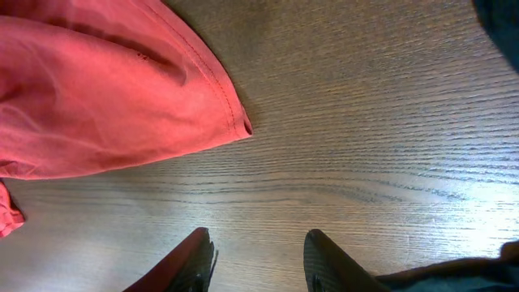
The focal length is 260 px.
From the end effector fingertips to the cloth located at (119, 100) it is 187 millimetres.
